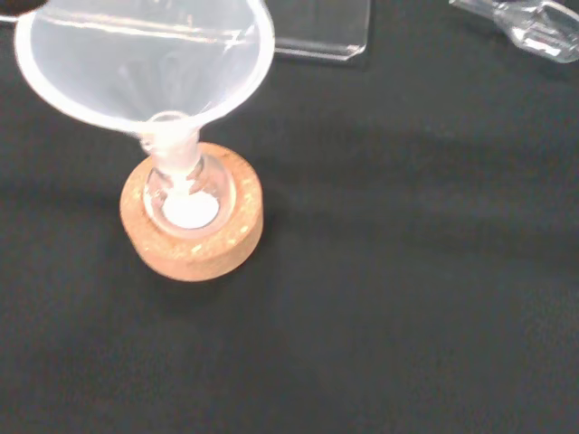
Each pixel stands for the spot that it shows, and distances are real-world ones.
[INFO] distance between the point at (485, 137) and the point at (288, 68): 5.8 inches
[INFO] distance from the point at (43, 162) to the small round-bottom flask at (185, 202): 4.7 inches
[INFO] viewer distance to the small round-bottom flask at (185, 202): 11.7 inches
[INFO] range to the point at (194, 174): 11.2 inches
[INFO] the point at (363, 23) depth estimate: 16.6 inches
